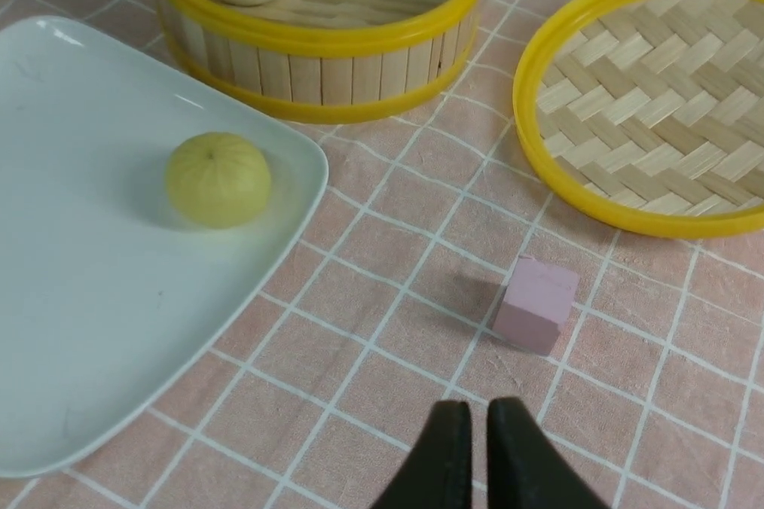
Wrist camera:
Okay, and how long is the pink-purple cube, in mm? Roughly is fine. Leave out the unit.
48
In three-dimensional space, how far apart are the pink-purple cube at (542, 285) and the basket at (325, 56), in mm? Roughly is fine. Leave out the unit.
192
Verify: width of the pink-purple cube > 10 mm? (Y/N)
Y
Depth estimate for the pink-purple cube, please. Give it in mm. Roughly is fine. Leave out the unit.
360
